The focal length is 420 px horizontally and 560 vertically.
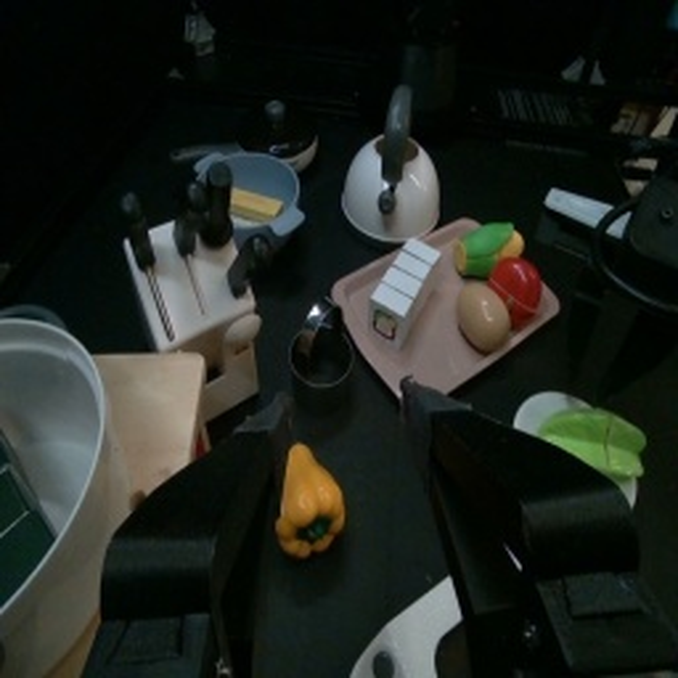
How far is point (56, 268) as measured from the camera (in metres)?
0.46

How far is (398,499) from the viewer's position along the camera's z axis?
332 millimetres

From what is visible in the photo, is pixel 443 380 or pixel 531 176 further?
pixel 531 176

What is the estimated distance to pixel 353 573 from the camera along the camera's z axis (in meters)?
0.30

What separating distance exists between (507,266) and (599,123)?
0.43 meters

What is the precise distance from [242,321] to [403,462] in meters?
0.16

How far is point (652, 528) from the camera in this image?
0.33 m

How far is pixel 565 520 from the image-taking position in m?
0.07

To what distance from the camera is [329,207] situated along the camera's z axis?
53.4 cm

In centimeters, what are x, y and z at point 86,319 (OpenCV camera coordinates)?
(-26.0, -1.8, 42.1)

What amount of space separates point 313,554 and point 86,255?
0.37 metres

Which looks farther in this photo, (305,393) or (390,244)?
(390,244)

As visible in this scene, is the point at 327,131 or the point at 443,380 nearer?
the point at 443,380

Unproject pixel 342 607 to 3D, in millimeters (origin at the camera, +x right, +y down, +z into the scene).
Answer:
(2, 140, 289)

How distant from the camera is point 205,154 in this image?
1.792 feet

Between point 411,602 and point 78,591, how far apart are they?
0.21m

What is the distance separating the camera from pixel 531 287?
41.1cm
